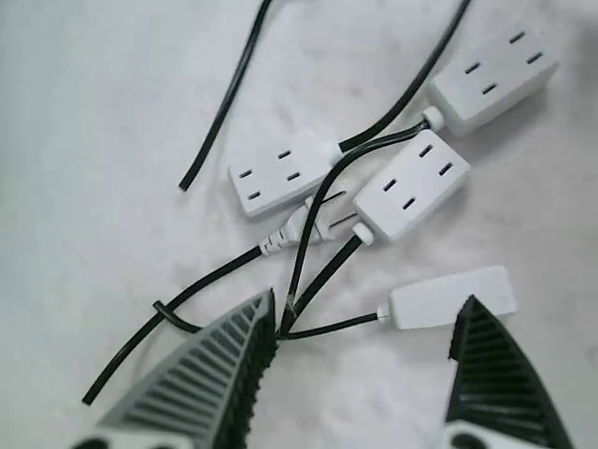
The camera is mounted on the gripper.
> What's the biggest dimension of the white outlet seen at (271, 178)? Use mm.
56 mm
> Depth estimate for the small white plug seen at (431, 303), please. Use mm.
182 mm
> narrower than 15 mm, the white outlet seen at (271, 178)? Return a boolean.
false
